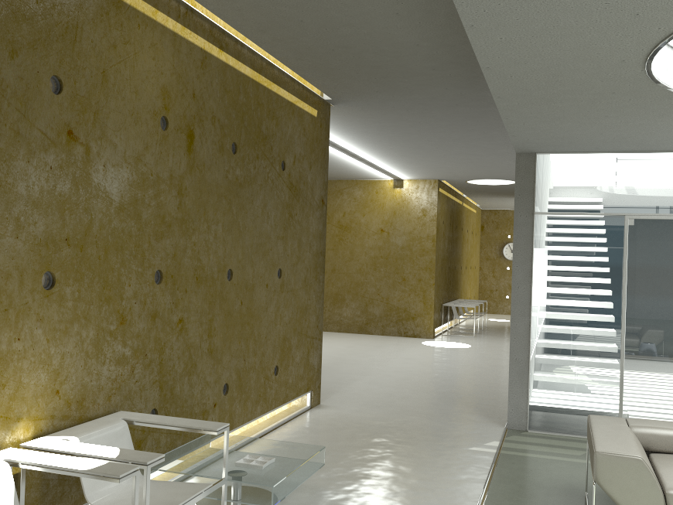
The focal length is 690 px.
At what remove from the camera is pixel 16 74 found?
327 cm

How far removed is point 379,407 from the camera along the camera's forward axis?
24.4ft

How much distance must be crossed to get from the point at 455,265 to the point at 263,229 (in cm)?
1134

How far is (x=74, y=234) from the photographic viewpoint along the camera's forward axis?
369 cm

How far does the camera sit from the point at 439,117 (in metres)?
8.06

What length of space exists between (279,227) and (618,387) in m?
3.49

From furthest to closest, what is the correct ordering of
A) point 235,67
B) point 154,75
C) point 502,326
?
point 502,326
point 235,67
point 154,75

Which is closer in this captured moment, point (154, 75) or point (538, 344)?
point (154, 75)

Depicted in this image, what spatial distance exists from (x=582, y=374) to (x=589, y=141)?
2.19 metres

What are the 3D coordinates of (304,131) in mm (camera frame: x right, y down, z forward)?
(-320, -1204, 6845)

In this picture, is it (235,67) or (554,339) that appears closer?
(235,67)

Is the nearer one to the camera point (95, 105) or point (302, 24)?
point (95, 105)

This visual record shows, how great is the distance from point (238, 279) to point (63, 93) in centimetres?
233

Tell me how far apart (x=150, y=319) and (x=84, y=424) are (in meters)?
0.84

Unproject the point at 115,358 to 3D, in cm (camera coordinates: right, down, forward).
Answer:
(-130, 62, 406)

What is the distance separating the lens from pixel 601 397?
6.42 metres

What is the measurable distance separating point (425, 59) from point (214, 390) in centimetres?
318

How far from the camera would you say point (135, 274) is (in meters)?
4.22

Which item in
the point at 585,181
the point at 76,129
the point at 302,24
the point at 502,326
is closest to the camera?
the point at 76,129

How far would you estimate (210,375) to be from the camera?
5153 millimetres

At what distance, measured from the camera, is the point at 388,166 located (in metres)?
12.5

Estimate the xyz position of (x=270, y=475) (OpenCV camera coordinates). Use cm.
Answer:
(-39, 133, 410)

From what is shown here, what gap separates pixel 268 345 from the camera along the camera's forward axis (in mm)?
6172
